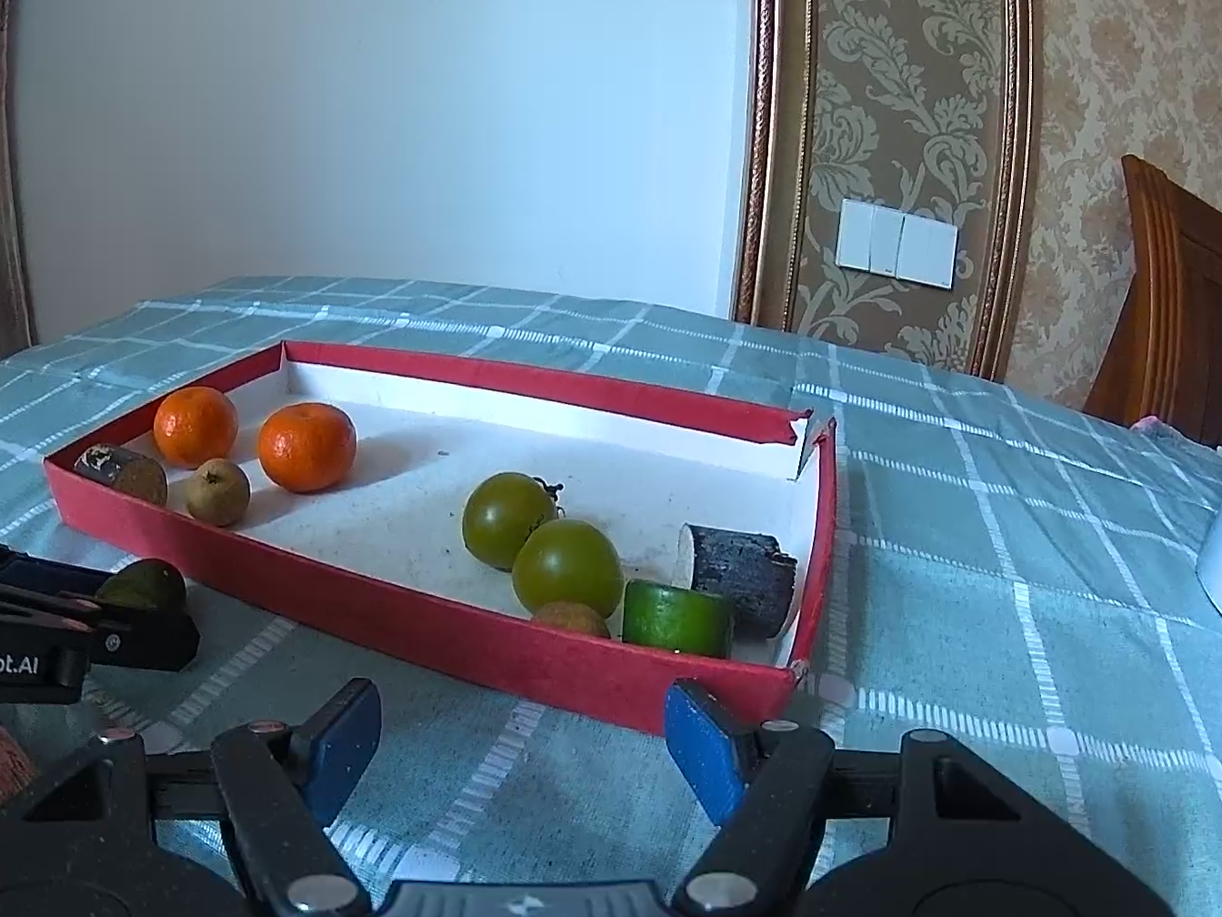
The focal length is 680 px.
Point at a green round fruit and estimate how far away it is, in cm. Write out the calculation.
Pixel: (567, 561)
Edges: (514, 564), (621, 569)
Apparent size = √((621 − 514)² + (569 − 564)²) = 107 px
Real size ≈ 3.4 cm
Depth = focal length × real size ÷ apparent size = 680 × 3.4 ÷ 107 = 21.6 cm
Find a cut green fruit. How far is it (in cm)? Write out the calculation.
Pixel: (664, 615)
Edges: (623, 609), (732, 628)
Apparent size = √((732 − 623)² + (628 − 609)²) = 111 px
Real size ≈ 3.0 cm
Depth = focal length × real size ÷ apparent size = 680 × 3.0 ÷ 111 = 18.4 cm
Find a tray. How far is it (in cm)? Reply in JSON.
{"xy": [598, 434], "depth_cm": 34.4}
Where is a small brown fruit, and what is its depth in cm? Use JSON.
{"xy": [219, 492], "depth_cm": 25.7}
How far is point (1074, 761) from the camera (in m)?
0.162
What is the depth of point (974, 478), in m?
0.344
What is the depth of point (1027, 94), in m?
0.580
